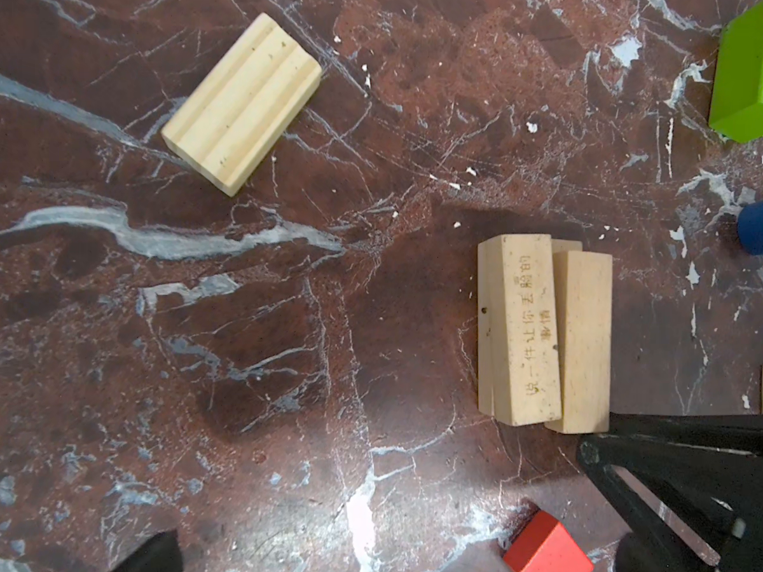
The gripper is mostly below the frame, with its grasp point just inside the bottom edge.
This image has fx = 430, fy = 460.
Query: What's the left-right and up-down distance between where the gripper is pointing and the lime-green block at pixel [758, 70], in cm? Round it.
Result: 20 to the right, 10 up
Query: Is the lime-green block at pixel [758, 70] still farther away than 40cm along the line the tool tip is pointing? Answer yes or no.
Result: No
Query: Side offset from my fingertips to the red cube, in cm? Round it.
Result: 7 to the right
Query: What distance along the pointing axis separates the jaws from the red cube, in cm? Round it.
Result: 7
